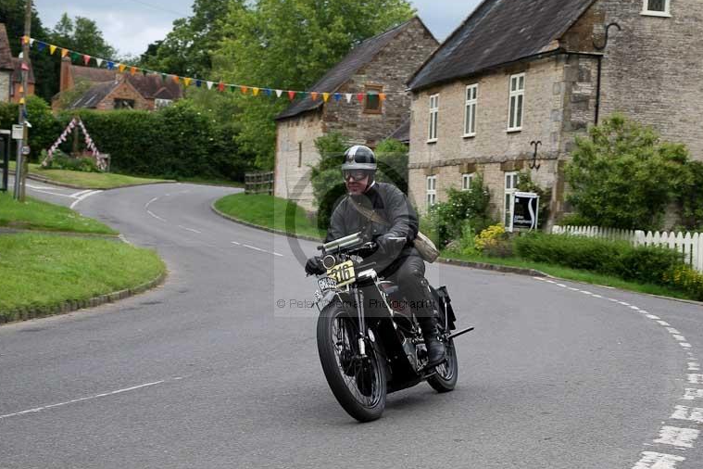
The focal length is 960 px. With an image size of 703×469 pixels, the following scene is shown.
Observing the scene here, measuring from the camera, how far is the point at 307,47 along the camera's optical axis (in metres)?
57.1

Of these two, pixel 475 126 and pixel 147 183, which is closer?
pixel 475 126

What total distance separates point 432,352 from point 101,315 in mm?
8131

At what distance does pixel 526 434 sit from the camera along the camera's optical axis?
21.9 ft

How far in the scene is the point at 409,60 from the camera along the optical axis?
51645mm

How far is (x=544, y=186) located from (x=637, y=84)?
14.4 feet

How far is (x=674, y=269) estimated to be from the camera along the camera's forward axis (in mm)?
21804

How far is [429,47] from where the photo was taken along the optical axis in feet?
171

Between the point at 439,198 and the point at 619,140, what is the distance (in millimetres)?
12001

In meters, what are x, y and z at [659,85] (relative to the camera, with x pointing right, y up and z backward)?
(9.82, 4.73, -30.39)

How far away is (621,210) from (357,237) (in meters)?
19.2

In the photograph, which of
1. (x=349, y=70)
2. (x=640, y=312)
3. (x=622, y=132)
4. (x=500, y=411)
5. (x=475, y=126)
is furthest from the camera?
(x=349, y=70)

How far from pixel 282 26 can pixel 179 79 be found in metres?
24.4

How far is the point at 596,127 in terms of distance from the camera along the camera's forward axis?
2690 cm

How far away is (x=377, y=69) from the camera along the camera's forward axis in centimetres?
5059

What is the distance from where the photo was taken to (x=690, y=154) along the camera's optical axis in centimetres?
3054

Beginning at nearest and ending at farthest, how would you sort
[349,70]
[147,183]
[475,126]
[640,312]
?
[640,312] < [475,126] < [349,70] < [147,183]

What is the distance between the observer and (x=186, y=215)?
43635mm

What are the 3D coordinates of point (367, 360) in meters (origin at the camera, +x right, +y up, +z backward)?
(0.12, -0.95, -7.26)

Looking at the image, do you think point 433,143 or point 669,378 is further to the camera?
point 433,143

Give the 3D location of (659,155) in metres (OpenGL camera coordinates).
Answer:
(8.14, 2.10, -25.25)

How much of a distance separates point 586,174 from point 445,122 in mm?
11690

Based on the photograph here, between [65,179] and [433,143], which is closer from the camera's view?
[433,143]
